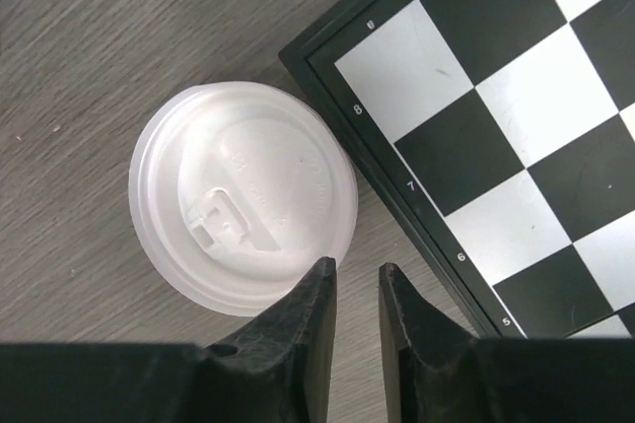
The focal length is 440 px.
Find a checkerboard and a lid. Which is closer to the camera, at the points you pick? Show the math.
Checkerboard: pixel (574, 97), depth ≈ 15.1 cm
Lid: pixel (242, 196), depth ≈ 17.6 cm
Comparison: 15.1 < 17.6
Answer: checkerboard
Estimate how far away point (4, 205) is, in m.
0.221
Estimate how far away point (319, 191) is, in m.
0.172
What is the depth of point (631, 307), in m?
0.174
